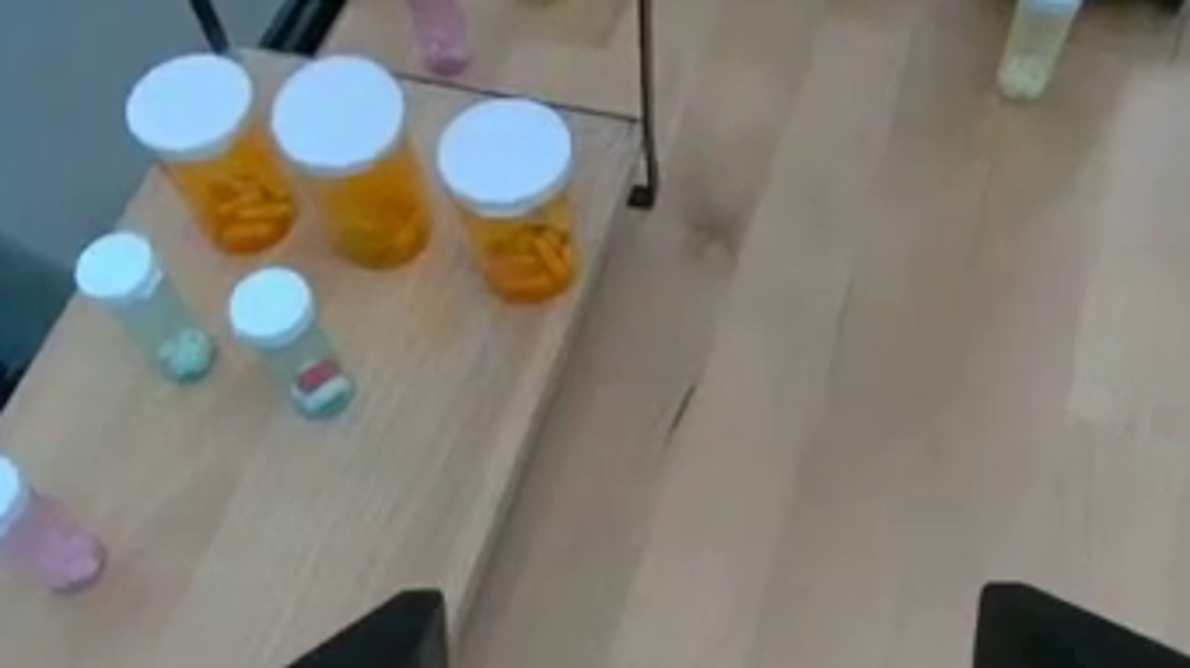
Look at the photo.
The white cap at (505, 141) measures 44 millimeters across.
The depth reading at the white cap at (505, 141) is 383 millimeters.
